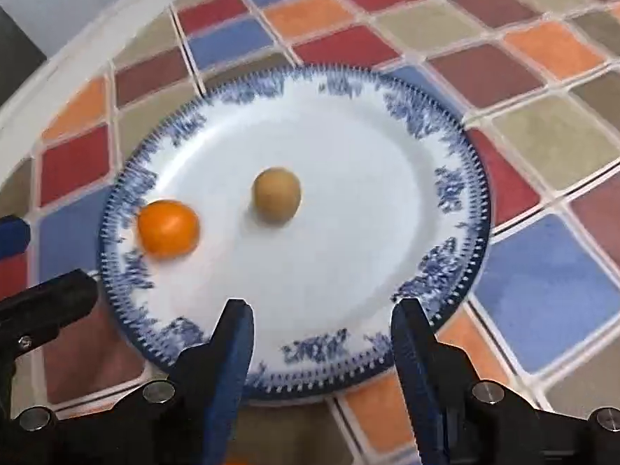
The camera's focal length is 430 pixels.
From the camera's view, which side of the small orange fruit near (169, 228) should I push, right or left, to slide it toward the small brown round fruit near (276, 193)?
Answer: left
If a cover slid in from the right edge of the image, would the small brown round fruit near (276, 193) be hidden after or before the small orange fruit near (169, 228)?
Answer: before
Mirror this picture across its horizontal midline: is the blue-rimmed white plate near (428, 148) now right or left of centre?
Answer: right
